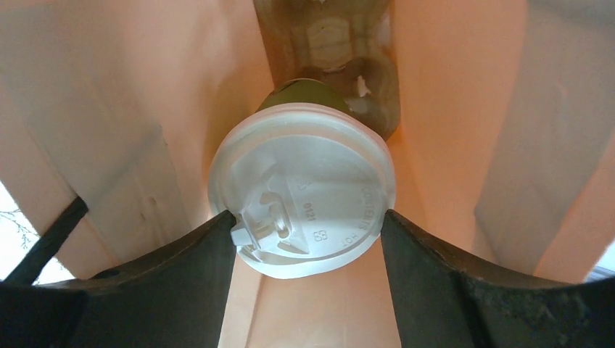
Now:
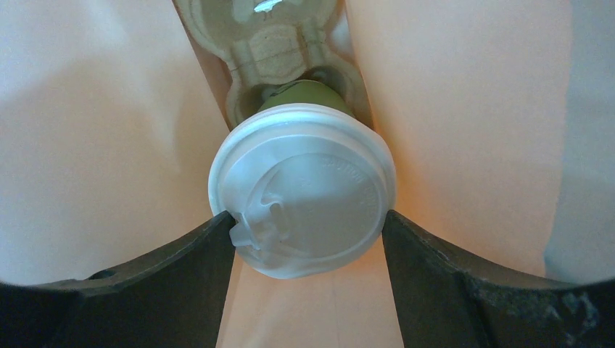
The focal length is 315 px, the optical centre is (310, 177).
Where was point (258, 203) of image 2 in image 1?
moved
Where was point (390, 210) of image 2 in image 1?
on the gripper
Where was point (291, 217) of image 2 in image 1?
moved
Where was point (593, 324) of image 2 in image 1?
on the gripper
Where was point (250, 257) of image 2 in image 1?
moved
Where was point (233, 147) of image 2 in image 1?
moved
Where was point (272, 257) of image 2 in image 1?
moved
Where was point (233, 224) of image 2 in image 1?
on the gripper
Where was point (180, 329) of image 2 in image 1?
on the gripper
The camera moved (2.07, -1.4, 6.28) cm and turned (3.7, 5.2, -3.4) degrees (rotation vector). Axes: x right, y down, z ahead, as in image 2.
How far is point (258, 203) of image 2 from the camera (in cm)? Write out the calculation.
Same point in image 1: it moved, so can't triangulate
Estimated depth ≈ 13.6 cm
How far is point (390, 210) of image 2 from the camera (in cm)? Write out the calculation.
Same point in image 1: it moves with the camera, so can't triangulate
Estimated depth ≈ 13.9 cm
